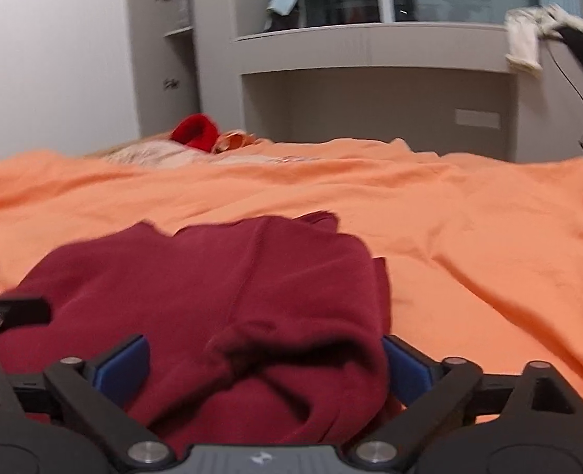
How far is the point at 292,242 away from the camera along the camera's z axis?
0.792ft

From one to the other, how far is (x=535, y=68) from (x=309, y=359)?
1.64 m

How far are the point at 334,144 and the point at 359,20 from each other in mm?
1538

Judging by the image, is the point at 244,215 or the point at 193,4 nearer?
the point at 244,215

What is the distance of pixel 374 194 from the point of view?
0.48m

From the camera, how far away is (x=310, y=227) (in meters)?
0.25

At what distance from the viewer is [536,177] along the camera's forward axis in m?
0.48

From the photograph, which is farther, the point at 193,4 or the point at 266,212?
the point at 193,4

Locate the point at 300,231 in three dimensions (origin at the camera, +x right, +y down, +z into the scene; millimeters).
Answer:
(6, -3, 252)

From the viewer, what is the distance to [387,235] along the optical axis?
373 millimetres

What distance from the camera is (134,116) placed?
2009 mm

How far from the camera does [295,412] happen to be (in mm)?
127

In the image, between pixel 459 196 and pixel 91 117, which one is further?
pixel 91 117

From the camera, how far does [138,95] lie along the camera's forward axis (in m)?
2.00

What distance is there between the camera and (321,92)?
2271mm

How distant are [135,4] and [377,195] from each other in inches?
83.26

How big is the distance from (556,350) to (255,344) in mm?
202

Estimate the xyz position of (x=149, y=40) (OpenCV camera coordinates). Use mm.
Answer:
(-815, -1174, 1971)

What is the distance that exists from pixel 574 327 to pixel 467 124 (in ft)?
6.79

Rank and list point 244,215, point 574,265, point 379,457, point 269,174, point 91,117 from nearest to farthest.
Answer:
point 379,457 → point 574,265 → point 244,215 → point 269,174 → point 91,117

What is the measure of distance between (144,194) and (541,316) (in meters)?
0.52

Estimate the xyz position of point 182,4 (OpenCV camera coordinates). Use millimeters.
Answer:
(-673, -1501, 2103)

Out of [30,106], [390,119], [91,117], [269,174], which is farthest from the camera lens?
[390,119]
